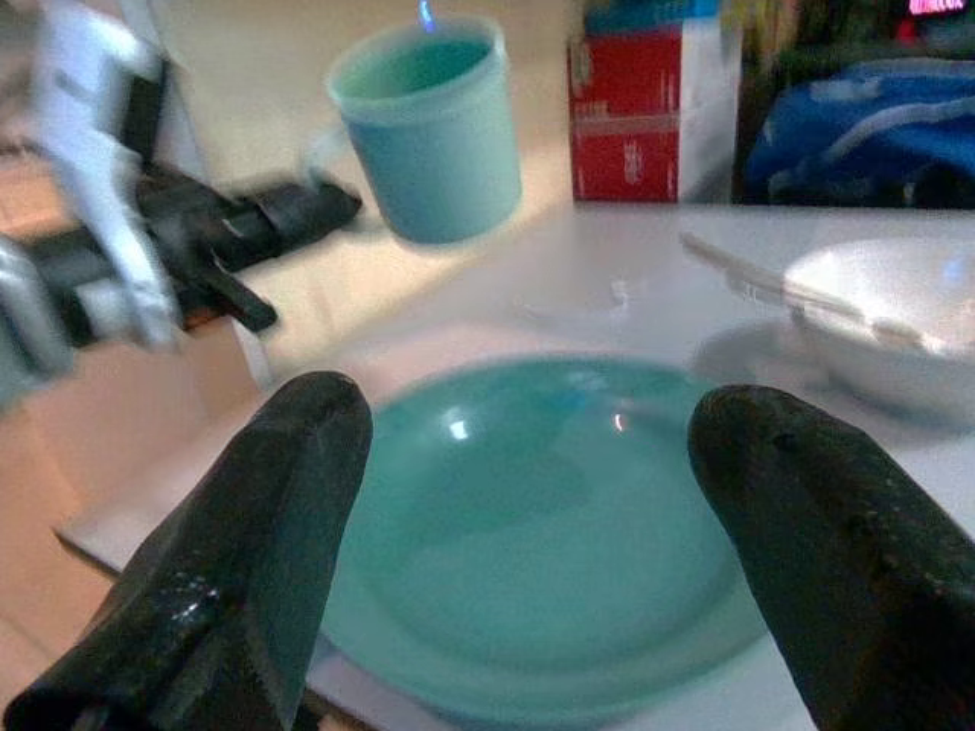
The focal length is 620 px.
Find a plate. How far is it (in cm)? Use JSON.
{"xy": [540, 571], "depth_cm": 26.2}
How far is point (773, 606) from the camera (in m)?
0.081
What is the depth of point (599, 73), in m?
0.789
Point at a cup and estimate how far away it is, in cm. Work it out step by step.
Location: (462, 143)
Edges: (353, 147), (511, 119)
Apparent size = sqrt((511 - 353)^2 + (147 - 119)^2) = 160 px
Actual size ≈ 7.0 cm
Distance = focal length * actual size / apparent size = 620 * 7.0 / 160 = 27.1 cm
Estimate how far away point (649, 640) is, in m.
0.222
